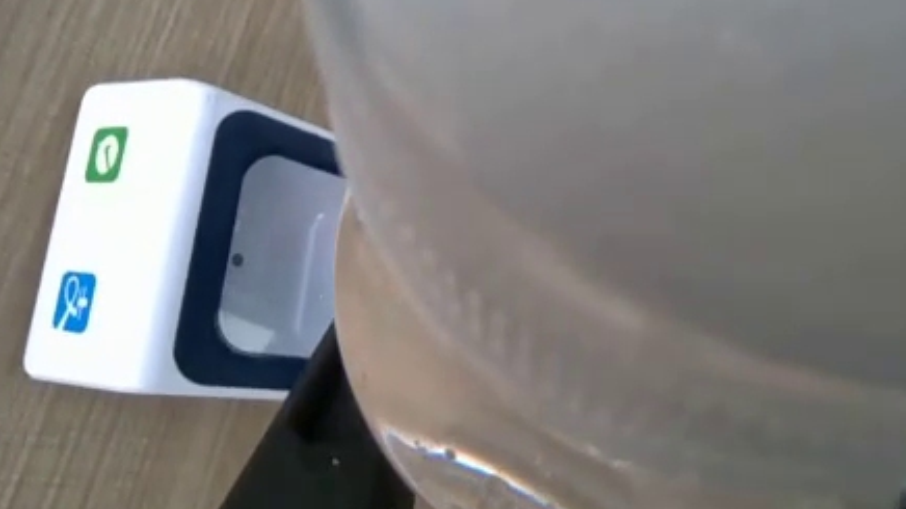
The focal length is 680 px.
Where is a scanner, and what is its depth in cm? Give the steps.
Position in the image: (179, 250)
Opposite edges: (166, 393), (226, 91)
Size in pixels = sqrt((226 - 166)^2 + (393 - 91)^2) = 308 px
True size ≈ 8.7 cm
Distance = focal length * true size / size in pixels = 680 * 8.7 / 308 = 19.2 cm
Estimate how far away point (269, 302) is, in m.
0.20
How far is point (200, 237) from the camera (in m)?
0.19
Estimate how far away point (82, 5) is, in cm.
20.9
